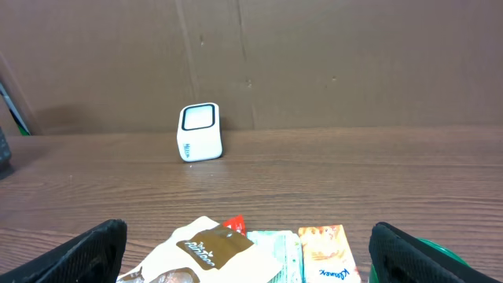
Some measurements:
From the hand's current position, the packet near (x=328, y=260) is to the right.
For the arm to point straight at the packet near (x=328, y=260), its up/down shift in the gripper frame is 14.7 centimeters down.
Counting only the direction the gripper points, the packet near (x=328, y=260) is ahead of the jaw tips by 11.3 centimeters.
